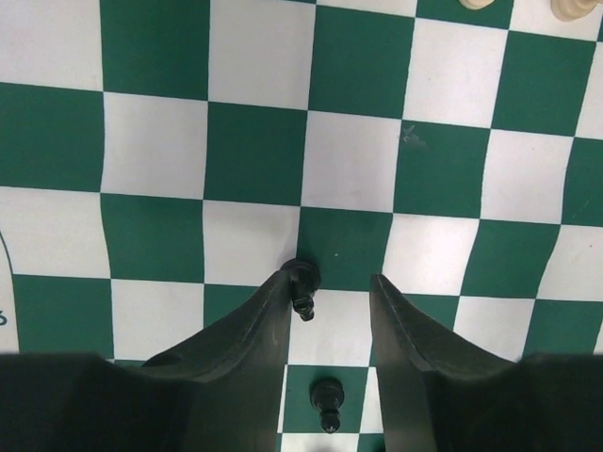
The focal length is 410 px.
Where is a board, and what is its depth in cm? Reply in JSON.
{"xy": [478, 153], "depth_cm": 16.4}
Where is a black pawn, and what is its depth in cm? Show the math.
Pixel: (325, 390)
Edge pixels: (320, 380), (339, 426)
Size in pixels = sqrt((339 - 320)^2 + (426 - 380)^2) = 50 px
Real size ≈ 2.2 cm
Depth = focal length * real size / size in pixels = 410 * 2.2 / 50 = 18.0 cm
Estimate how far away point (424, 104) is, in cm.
15.7
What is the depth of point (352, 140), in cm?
15.8
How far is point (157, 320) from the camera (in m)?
0.17
